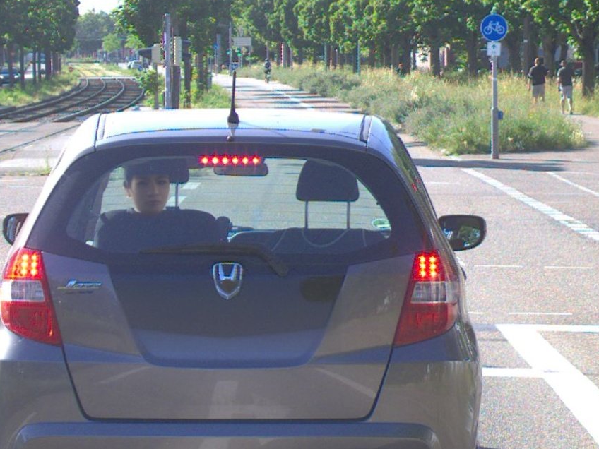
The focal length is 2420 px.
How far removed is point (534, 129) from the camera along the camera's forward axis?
56231 mm

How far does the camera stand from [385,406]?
768 cm

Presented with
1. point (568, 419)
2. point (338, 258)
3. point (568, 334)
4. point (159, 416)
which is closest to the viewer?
point (159, 416)

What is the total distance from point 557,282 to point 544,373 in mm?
7325

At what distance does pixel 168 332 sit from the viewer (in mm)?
7756

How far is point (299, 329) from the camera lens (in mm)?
7695

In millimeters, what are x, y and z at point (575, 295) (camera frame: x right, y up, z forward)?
(2292, -585, 20091)

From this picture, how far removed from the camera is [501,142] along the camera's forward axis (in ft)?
184

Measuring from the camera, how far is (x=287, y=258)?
911cm

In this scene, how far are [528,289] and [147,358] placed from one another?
13350 millimetres

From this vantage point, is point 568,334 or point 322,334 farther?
point 568,334

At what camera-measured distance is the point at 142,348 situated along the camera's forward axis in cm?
766

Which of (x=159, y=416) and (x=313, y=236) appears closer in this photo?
(x=159, y=416)

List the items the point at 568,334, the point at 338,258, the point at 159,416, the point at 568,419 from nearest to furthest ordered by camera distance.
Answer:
1. the point at 159,416
2. the point at 338,258
3. the point at 568,419
4. the point at 568,334

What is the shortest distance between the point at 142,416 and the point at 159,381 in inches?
4.9

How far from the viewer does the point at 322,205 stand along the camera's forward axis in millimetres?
7628

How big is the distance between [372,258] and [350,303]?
4.83 feet

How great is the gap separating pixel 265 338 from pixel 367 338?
1.09 feet

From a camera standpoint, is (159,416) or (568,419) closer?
(159,416)

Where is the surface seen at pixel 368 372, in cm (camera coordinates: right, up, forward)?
(22, -46, 767)

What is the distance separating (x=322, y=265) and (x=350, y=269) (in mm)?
1441

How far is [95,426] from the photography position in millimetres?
7671

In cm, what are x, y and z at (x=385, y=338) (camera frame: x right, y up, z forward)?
(27, -36, 767)
